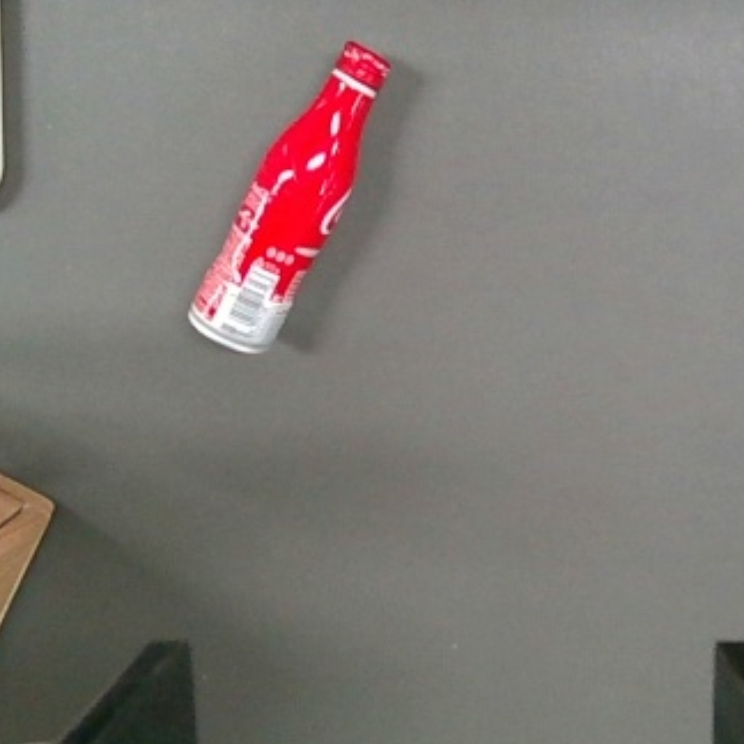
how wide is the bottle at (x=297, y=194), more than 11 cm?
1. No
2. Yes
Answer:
1
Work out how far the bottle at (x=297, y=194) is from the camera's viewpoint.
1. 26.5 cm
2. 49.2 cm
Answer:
2
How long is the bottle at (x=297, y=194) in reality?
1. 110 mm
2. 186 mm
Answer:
2
